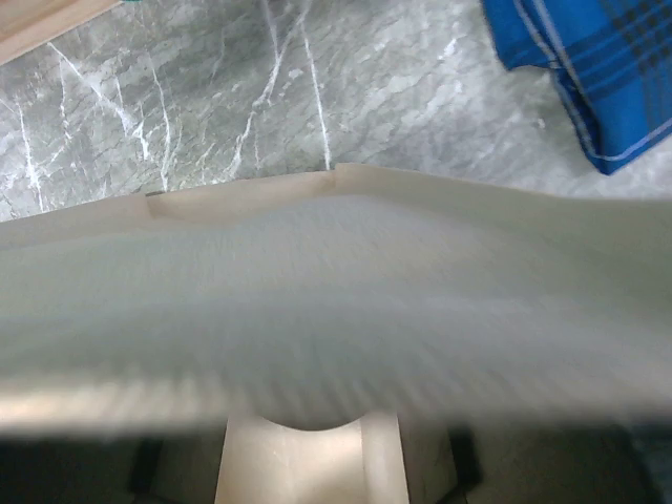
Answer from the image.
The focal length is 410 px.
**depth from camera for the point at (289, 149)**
About 27.1 centimeters.

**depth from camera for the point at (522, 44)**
About 26.1 centimeters.

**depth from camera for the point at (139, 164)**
About 26.1 centimeters.

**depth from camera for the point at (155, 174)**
About 26.3 centimeters.

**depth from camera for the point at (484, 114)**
About 28.4 centimeters.

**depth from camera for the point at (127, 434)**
About 6.4 centimeters.

